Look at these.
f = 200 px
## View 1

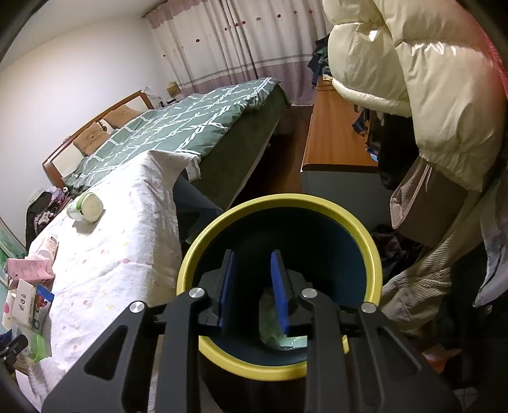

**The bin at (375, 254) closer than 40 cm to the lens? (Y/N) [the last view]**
Y

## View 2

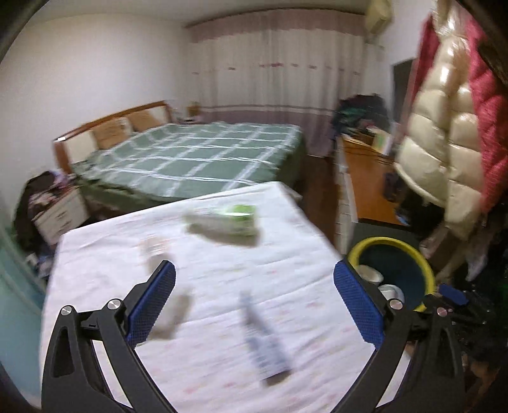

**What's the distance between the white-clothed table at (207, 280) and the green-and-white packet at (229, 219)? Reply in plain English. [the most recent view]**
Straight-line distance, the white-clothed table at (207, 280) to the green-and-white packet at (229, 219): 12.4 cm.

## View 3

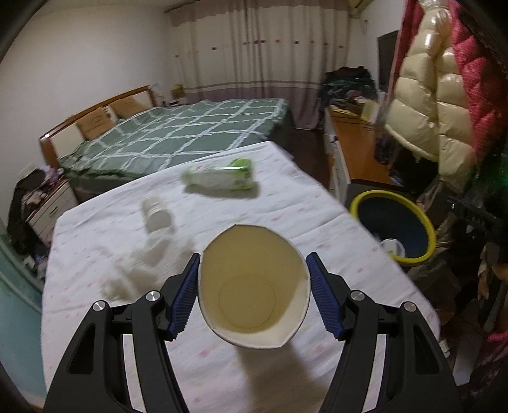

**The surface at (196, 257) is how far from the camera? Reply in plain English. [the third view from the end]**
The surface at (196, 257) has a depth from the camera of 24.4 cm.

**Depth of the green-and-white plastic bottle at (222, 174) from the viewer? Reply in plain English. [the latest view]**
Along the camera's viewing axis, the green-and-white plastic bottle at (222, 174) is 36.6 cm out.

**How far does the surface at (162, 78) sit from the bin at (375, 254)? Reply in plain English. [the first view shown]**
Between the bin at (375, 254) and the surface at (162, 78), the distance is 388.0 cm.

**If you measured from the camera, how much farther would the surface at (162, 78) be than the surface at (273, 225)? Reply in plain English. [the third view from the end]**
The camera's distance to the surface at (162, 78) is greater than its distance to the surface at (273, 225) by 238.9 cm.

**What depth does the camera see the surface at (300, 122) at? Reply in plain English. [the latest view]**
The depth of the surface at (300, 122) is 280.0 cm.

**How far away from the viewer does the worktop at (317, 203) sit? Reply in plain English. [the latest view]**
Looking through the camera, the worktop at (317, 203) is about 34.2 cm away.

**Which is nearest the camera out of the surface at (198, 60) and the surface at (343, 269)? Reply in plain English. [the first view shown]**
In the depth comparison of the surface at (198, 60) and the surface at (343, 269), the closer one is the surface at (343, 269).

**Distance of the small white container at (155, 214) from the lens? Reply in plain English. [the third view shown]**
By my estimate, the small white container at (155, 214) is 28.6 cm from the camera.

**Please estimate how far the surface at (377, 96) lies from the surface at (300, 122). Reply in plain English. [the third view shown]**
Measured point to point, the surface at (377, 96) and the surface at (300, 122) are 143.9 cm apart.

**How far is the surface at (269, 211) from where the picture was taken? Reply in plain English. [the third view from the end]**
The z-distance from the camera to the surface at (269, 211) is 28.3 cm.

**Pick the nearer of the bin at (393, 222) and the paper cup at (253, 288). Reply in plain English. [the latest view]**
Between the paper cup at (253, 288) and the bin at (393, 222), the nearer to the camera turns out to be the paper cup.

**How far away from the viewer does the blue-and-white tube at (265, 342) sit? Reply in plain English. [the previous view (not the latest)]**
The picture puts the blue-and-white tube at (265, 342) at a depth of 21.3 cm.

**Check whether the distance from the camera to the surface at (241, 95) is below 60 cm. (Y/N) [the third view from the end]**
N

